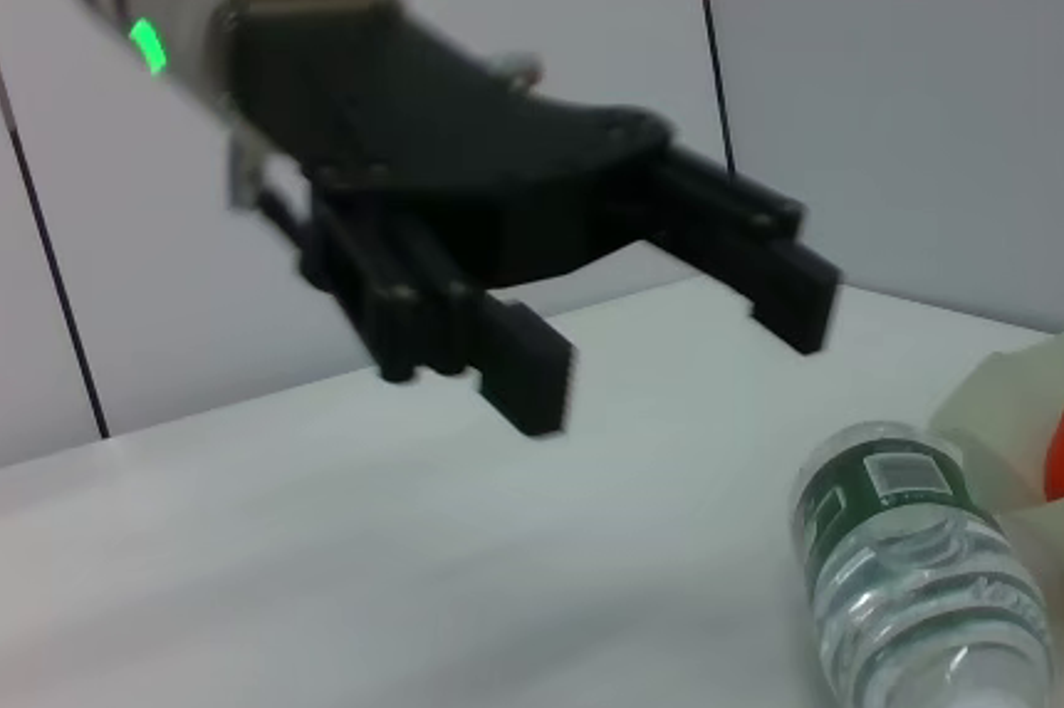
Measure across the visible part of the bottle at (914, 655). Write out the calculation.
True size ≈ 5.7 cm
Edge pixels: (838, 694), (1041, 592)
Apparent size = √((1041 − 838)² + (694 − 592)²) = 227 px
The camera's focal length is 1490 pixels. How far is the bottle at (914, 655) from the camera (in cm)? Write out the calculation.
Distance from the camera = focal length × true size ÷ apparent size = 1490 × 5.7 ÷ 227 = 37.4 cm
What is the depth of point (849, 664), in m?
0.380
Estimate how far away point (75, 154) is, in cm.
80.2
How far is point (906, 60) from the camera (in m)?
0.776
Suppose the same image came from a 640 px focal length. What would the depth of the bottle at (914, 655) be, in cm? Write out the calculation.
Distance from the camera = focal length × true size ÷ apparent size = 640 × 5.7 ÷ 227 = 16.1 cm
